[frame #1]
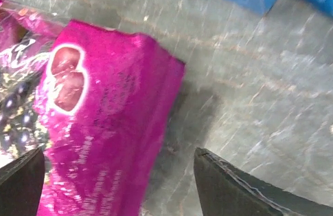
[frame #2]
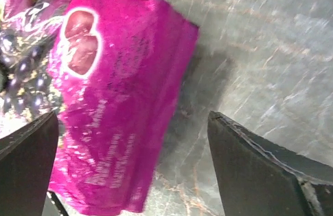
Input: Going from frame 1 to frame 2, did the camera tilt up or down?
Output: down
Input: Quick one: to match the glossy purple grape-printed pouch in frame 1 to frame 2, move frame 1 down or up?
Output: up
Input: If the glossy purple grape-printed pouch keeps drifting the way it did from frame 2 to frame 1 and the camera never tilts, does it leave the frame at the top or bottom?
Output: bottom
